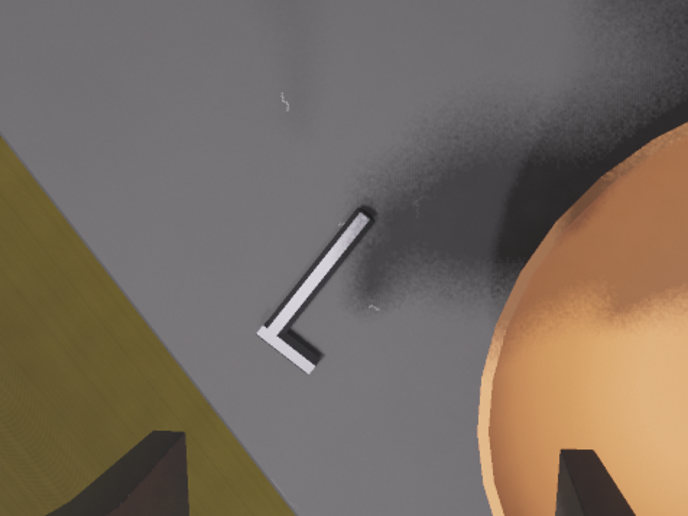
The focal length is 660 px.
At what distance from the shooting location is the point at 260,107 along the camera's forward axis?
211 mm

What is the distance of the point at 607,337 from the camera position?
0.201m

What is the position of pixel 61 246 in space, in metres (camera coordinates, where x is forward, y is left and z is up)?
(0.860, 0.348, 0.014)

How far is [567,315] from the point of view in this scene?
193 mm

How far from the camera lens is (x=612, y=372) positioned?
203 mm

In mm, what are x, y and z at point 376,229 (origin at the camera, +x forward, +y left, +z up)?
(211, -11, 9)

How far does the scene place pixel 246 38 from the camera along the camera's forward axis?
207mm

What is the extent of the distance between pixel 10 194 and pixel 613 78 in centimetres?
80.5

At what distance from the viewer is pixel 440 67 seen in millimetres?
199

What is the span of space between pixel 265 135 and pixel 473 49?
70 mm

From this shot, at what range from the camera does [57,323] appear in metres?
0.767

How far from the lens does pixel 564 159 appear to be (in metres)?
0.198

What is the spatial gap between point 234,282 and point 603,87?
0.132 m
